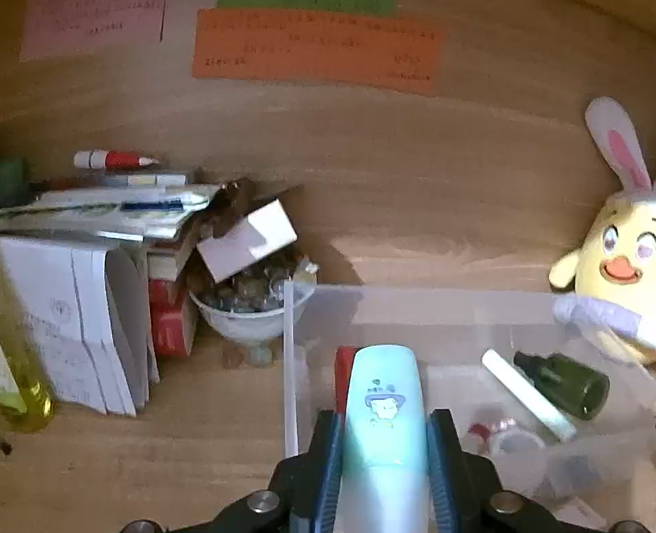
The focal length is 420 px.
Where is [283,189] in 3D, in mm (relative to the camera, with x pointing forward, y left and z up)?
(379, 42, 71)

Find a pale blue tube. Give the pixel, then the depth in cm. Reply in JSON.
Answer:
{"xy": [384, 457], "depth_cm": 10.3}

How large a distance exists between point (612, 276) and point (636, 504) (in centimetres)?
21.9

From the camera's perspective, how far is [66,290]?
0.221 meters

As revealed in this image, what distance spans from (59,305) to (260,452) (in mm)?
167

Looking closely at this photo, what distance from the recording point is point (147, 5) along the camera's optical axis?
0.282 m

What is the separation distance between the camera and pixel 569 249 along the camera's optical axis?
439mm

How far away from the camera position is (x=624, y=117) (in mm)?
331

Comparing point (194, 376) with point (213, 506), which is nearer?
point (213, 506)

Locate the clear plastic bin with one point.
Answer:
(291, 369)

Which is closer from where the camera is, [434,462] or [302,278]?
[434,462]

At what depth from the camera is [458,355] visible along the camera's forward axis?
345 millimetres

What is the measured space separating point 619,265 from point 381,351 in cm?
32.6

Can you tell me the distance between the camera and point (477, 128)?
0.367 metres

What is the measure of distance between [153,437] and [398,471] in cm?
22.4

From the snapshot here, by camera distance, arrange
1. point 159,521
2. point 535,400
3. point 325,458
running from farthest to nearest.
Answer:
1. point 535,400
2. point 159,521
3. point 325,458

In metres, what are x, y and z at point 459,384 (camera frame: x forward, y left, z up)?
(0.327, -0.110, -0.098)

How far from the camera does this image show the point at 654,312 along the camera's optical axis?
295 mm

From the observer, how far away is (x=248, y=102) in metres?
0.338
